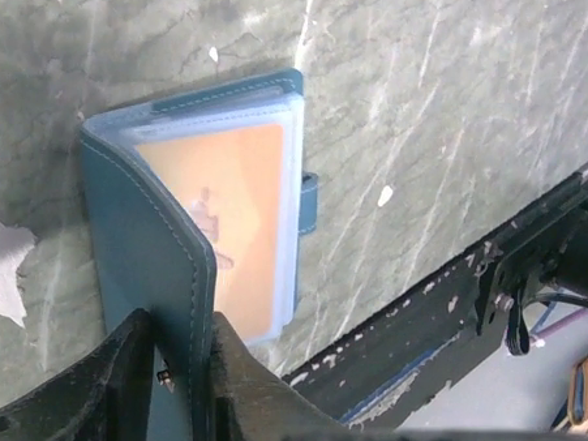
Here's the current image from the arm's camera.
Which is further into the scene, the surface at (65, 30) or the surface at (411, 227)?
[A] the surface at (65, 30)
[B] the surface at (411, 227)
B
Of the surface at (202, 270) and the surface at (29, 431), which is a longer way from the camera?
[A] the surface at (29, 431)
[B] the surface at (202, 270)
B
Estimate the true distance between the surface at (29, 431) and the surface at (411, 227).
[A] 10.1 in
[B] 17.7 in
A
